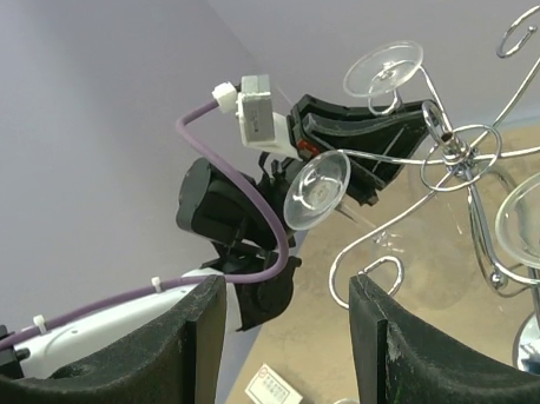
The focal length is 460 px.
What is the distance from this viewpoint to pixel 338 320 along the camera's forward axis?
2.380ft

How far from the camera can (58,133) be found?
70.2 centimetres

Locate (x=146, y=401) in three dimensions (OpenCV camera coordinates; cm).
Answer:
(-1.8, 2.9, 6.7)

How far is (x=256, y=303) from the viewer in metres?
0.424

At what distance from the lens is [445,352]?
0.081 metres

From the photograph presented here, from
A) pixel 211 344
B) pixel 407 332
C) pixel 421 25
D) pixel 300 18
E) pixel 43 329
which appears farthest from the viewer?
pixel 300 18

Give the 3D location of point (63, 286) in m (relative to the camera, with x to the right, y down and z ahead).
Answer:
(-0.304, 0.125, 0.684)

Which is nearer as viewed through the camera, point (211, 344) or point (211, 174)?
point (211, 344)

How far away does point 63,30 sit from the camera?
0.721 meters

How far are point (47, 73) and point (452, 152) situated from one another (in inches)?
24.28

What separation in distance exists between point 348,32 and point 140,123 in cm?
37.8

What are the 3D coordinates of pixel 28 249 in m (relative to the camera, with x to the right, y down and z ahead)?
(-0.340, 0.067, 0.662)

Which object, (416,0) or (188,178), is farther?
(416,0)

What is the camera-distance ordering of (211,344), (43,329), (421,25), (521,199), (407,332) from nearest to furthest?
(407,332), (211,344), (521,199), (43,329), (421,25)

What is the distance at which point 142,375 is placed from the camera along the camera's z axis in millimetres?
71

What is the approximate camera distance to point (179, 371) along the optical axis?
86mm

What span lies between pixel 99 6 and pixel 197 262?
1.449ft

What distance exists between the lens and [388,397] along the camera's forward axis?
0.282 ft

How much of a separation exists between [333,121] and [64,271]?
490 mm

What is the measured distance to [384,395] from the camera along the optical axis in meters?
0.090

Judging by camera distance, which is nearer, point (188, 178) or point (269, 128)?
point (269, 128)

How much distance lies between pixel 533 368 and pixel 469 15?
48.9cm

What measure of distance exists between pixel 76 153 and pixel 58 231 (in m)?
0.120
